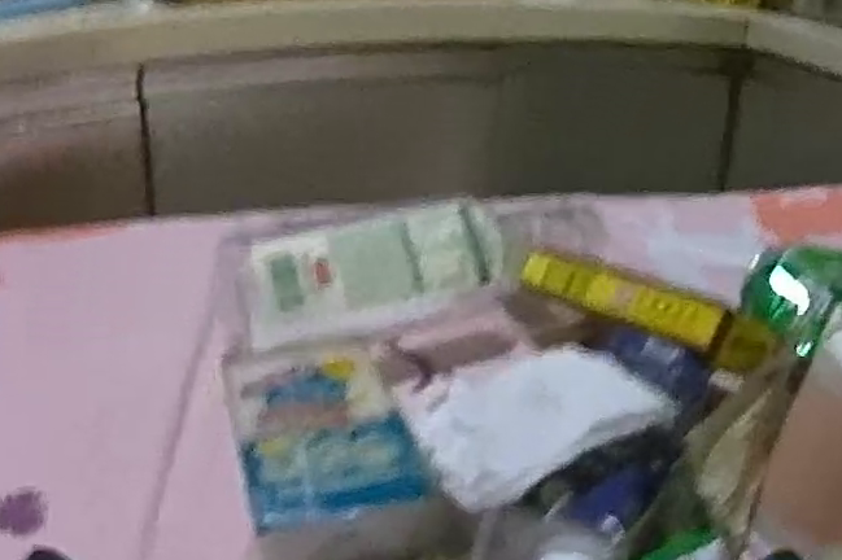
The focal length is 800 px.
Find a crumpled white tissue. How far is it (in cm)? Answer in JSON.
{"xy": [535, 424], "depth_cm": 24.7}
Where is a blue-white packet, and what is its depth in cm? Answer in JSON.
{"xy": [327, 456], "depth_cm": 27.3}
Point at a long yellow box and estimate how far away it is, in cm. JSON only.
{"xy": [625, 301], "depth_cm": 33.6}
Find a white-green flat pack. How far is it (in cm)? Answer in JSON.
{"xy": [366, 268], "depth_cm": 35.0}
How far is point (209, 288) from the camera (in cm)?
45.3
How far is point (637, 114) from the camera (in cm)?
91.6
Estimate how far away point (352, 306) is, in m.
0.344
